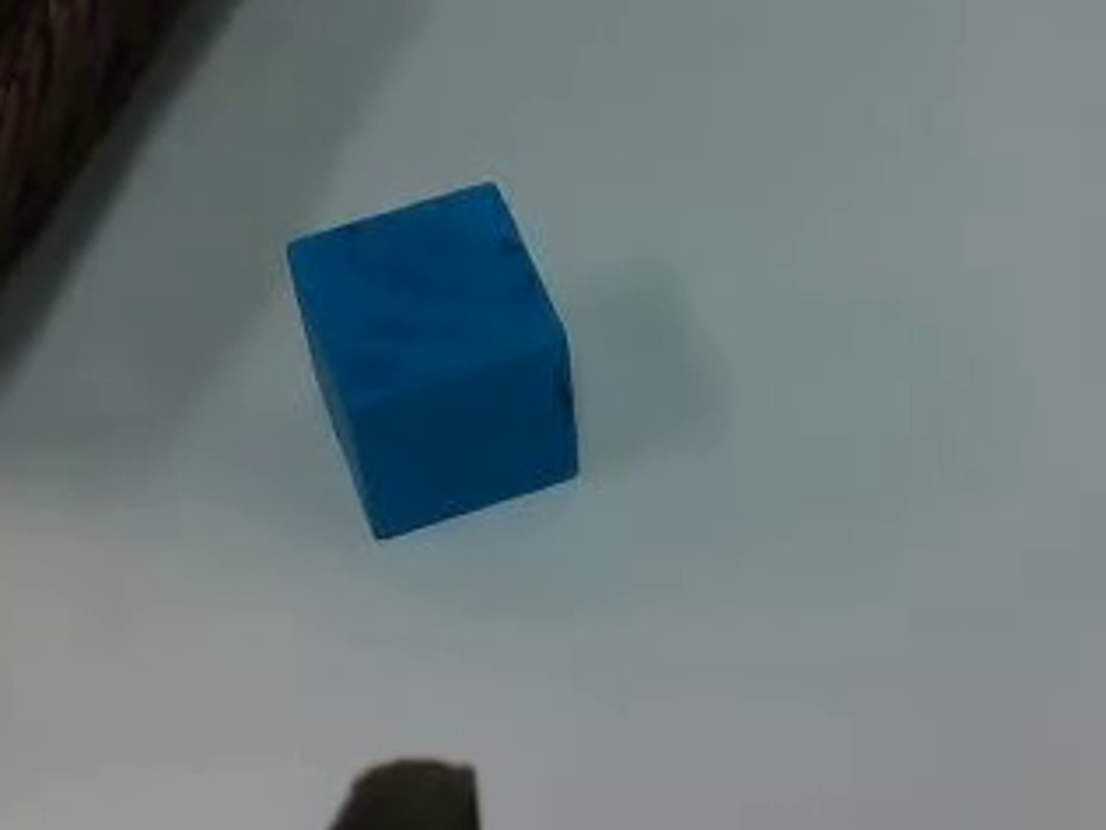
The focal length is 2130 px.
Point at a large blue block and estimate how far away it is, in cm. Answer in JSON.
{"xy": [435, 362], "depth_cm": 44.0}
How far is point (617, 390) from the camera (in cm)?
49.7
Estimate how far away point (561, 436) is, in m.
0.468
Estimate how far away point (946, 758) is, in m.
0.432
